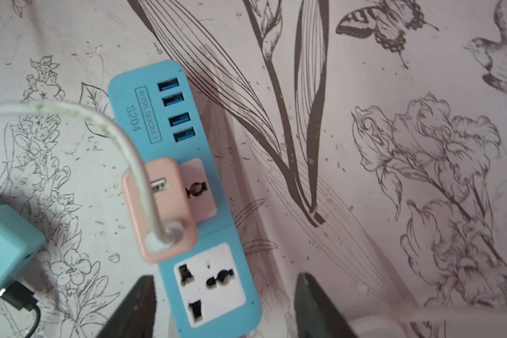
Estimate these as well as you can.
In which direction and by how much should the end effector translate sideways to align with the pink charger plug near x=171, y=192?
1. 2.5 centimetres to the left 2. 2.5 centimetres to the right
1

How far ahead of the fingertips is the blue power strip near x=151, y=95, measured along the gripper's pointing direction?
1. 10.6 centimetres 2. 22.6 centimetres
1

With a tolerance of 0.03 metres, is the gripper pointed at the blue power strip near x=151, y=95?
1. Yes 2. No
2

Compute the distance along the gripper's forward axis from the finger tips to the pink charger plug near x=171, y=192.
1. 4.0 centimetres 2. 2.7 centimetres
1

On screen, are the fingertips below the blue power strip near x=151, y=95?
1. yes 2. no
1

